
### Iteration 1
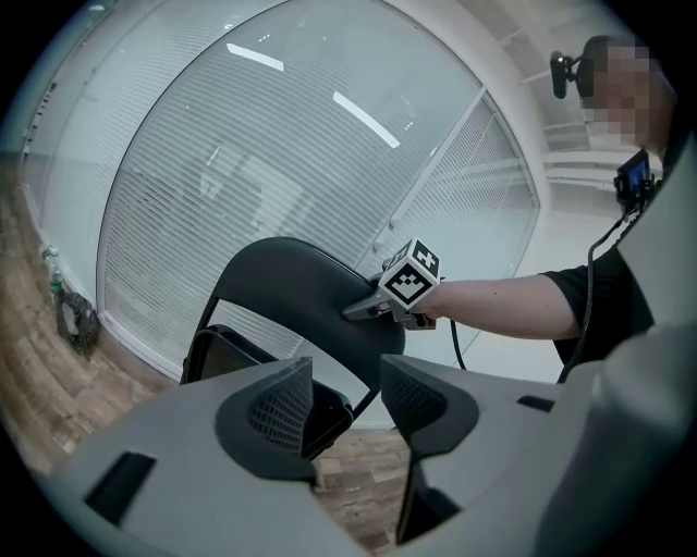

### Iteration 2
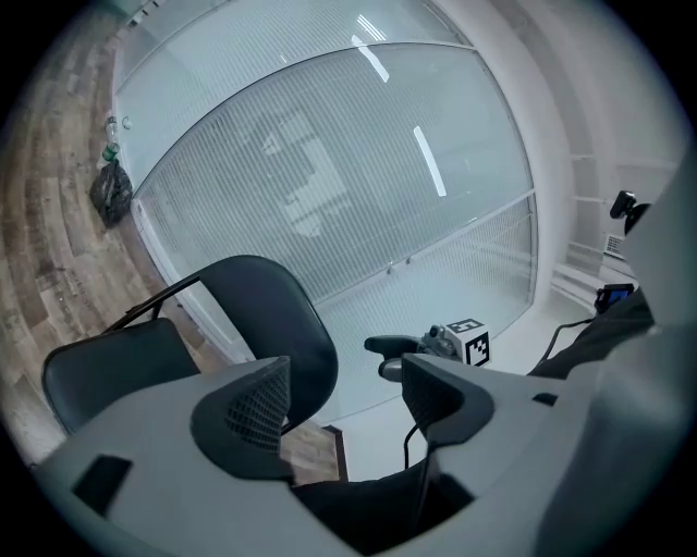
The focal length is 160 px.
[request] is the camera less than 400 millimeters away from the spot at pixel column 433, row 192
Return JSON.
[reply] {"result": false}
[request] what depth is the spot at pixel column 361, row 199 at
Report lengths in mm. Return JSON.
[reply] {"result_mm": 666}
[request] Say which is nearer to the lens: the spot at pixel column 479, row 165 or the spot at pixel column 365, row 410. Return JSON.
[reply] {"result": "spot at pixel column 479, row 165"}
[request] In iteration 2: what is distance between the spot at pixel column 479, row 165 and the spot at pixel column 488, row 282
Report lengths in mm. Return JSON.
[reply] {"result_mm": 709}
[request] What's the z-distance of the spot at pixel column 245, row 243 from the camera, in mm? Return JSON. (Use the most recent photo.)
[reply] {"result_mm": 665}
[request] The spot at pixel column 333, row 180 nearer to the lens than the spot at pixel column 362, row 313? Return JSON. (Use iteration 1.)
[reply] {"result": false}
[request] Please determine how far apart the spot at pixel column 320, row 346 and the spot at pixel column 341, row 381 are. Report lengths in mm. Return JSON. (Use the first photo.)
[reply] {"result_mm": 529}
